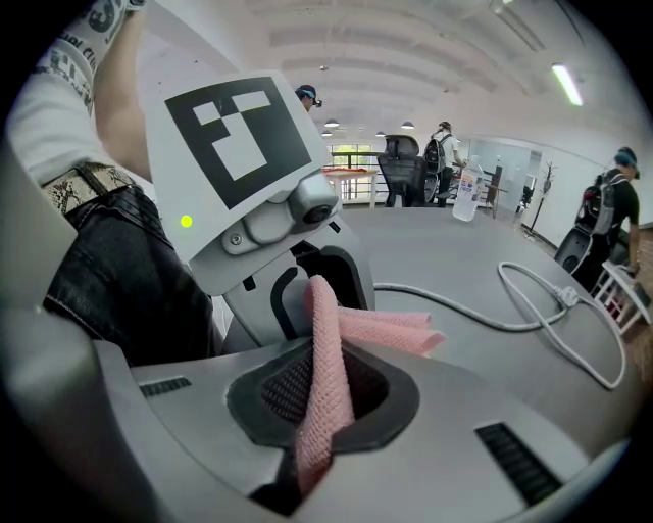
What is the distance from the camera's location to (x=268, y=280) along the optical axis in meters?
0.09

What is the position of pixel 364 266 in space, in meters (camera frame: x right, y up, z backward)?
(0.032, -0.006, -0.137)

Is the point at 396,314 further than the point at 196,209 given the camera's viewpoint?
Yes

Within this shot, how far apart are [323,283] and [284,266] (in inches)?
1.44

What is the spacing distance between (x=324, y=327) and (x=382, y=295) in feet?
0.38

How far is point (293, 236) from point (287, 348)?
0.07 meters

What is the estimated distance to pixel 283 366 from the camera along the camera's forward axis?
0.06 metres

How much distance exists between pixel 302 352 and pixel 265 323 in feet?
0.10

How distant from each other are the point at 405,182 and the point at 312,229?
1.45 metres

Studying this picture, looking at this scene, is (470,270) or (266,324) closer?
(266,324)

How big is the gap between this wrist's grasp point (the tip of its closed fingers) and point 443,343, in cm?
13.2

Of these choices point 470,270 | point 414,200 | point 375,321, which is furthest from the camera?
point 414,200

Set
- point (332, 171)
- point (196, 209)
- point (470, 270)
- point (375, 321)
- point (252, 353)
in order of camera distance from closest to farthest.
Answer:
point (196, 209)
point (252, 353)
point (375, 321)
point (470, 270)
point (332, 171)

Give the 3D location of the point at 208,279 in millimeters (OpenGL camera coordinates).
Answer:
(-63, -10, -68)

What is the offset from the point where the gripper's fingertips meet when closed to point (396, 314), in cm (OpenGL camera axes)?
(6.9, 0.2, -2.6)

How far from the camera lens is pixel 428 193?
111.2 centimetres

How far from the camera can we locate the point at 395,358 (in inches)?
2.72

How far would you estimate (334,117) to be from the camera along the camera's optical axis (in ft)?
12.10

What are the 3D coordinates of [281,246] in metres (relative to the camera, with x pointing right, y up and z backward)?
(-0.031, 0.008, -0.095)

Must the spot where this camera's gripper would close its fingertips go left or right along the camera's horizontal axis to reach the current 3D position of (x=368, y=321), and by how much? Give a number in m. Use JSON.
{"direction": "right", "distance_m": 0.041}

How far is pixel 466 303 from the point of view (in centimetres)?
16.2

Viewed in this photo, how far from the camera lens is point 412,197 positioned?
124.4cm

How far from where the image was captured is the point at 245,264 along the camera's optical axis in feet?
0.26

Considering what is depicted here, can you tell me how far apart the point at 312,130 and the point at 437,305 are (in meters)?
0.22

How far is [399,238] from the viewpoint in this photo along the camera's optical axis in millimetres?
311

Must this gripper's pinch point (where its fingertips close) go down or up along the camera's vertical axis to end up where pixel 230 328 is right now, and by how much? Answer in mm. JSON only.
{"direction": "down", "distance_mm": 28}

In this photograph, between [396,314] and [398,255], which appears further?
[398,255]
